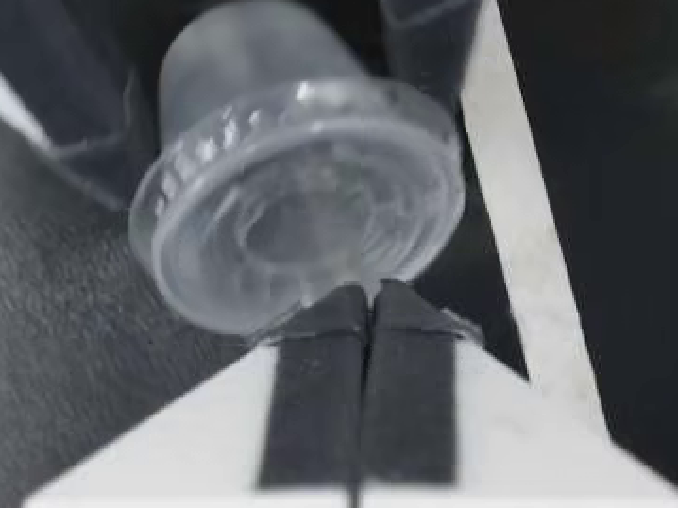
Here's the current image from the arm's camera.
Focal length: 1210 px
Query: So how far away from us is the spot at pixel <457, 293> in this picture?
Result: It's 18.3 cm away.
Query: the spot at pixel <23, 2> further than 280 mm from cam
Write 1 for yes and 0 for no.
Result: 0
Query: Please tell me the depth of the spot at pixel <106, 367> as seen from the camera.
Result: Depth: 19.6 cm.
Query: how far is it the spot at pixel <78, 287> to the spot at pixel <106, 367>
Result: Roughly 1.4 cm.
